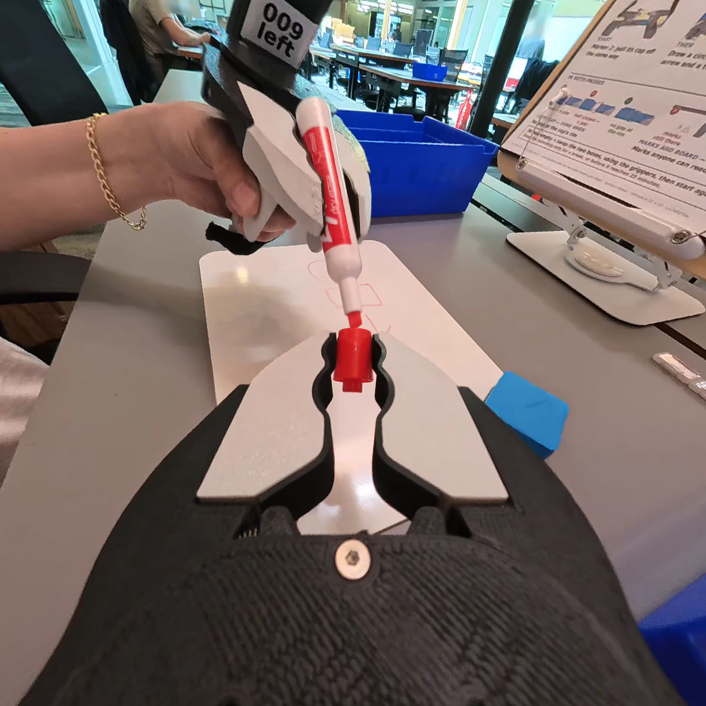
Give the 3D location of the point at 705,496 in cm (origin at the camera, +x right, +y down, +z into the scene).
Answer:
(24.0, 9.8, 20.2)

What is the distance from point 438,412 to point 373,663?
0.056m

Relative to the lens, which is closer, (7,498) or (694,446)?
(7,498)

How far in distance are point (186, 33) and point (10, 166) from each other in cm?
321.8

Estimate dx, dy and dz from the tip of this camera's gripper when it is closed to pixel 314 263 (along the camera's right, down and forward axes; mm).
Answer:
(-45, -98, 205)

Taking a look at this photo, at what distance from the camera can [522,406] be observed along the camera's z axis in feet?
0.682

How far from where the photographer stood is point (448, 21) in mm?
4826

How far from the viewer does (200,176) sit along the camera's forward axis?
199 mm

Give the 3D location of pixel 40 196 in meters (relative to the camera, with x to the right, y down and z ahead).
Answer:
(-0.239, -0.120, 0.227)

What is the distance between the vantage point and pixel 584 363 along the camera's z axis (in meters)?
0.283

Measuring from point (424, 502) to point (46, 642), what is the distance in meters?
0.175

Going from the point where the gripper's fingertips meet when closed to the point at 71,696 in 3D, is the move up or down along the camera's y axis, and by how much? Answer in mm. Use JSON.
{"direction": "down", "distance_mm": 51}

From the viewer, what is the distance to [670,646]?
112mm

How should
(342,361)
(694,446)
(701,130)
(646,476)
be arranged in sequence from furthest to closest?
(701,130), (694,446), (646,476), (342,361)

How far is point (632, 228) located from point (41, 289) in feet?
2.071

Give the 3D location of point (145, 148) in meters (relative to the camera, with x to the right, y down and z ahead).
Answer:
(-0.143, -0.141, 0.204)

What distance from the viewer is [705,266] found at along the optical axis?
25.2cm

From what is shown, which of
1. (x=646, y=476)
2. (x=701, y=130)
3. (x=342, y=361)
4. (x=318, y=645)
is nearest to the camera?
(x=318, y=645)

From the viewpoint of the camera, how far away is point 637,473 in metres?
0.208

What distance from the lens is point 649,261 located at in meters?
0.471

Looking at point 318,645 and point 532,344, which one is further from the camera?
point 532,344

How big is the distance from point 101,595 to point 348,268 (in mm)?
122

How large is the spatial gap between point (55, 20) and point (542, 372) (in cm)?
706.0

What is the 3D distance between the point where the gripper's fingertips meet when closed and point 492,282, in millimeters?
294

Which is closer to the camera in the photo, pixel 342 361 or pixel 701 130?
pixel 342 361

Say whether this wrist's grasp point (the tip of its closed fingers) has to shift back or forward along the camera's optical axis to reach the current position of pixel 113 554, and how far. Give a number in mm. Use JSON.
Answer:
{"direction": "back", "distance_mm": 91}

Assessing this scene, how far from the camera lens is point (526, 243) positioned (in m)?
0.455
